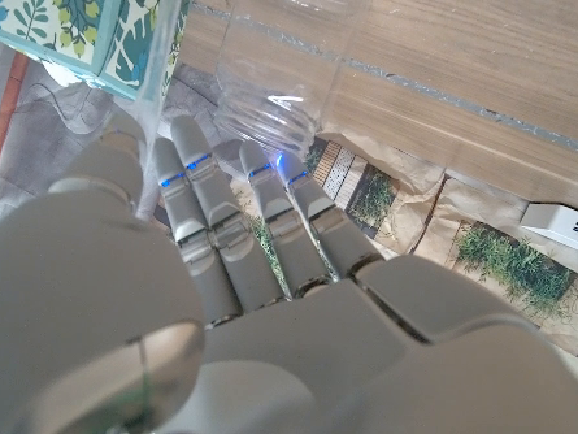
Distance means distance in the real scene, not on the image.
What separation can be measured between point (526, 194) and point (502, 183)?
1.81 inches

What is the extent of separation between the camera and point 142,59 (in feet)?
0.900

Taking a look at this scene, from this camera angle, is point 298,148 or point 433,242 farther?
point 433,242

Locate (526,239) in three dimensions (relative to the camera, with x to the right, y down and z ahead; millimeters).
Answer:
(446, 41, 595)

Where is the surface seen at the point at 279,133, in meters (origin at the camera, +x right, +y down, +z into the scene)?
(-0.008, -0.060, 0.231)

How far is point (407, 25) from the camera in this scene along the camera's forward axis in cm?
25.4

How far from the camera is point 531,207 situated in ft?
1.923

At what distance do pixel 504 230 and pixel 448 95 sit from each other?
37.9 cm

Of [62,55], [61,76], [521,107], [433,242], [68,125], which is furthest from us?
[68,125]

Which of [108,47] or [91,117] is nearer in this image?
[108,47]

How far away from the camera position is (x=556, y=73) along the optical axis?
0.246 m

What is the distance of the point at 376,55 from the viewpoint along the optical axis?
316mm

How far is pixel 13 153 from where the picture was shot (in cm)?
66.2

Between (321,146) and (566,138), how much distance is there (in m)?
0.362

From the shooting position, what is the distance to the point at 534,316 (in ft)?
1.974

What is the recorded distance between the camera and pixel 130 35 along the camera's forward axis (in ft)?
0.822

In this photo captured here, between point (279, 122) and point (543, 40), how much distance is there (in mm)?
185

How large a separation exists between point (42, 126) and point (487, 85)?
0.865 meters

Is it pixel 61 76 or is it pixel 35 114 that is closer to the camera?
pixel 61 76

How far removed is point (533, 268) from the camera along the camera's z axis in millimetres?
597

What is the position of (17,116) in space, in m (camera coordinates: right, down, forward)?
(-0.666, -0.227, 0.660)

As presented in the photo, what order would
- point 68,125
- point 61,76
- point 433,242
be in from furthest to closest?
point 68,125, point 433,242, point 61,76

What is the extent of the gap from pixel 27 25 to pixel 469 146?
527 mm
